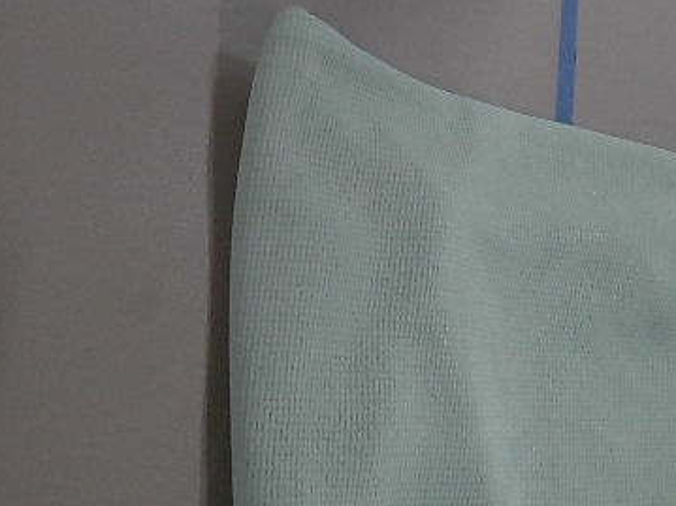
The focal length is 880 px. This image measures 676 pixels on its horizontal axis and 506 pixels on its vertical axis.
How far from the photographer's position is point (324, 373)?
296 mm

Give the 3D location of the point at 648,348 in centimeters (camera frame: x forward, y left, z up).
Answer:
(39.0, -13.4, -4.2)

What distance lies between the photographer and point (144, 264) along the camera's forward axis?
0.27m

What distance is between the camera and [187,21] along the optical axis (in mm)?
298

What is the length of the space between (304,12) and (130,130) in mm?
84

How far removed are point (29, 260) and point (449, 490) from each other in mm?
166

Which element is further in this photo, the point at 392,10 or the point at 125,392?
the point at 392,10

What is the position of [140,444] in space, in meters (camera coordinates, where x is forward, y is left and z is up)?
(0.261, 0.060, -0.059)

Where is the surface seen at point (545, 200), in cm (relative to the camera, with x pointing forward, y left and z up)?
(37.2, -8.5, 2.2)

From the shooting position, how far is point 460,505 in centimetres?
31.6

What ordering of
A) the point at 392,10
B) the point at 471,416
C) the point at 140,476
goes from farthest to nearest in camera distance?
the point at 392,10, the point at 471,416, the point at 140,476

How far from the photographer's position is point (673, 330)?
1.317 feet

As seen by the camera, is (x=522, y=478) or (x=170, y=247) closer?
(x=170, y=247)

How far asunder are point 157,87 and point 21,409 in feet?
0.37

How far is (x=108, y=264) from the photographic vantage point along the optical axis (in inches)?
10.48

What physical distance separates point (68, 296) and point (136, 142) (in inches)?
2.19

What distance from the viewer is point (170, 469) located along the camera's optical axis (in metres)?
0.27

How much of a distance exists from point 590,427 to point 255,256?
6.39 inches

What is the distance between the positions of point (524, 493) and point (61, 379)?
0.597 ft

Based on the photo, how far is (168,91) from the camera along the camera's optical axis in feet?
0.95

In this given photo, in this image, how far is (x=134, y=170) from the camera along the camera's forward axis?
10.90 inches

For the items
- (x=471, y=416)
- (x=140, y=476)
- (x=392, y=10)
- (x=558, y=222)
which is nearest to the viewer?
(x=140, y=476)

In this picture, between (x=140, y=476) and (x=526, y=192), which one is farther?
(x=526, y=192)
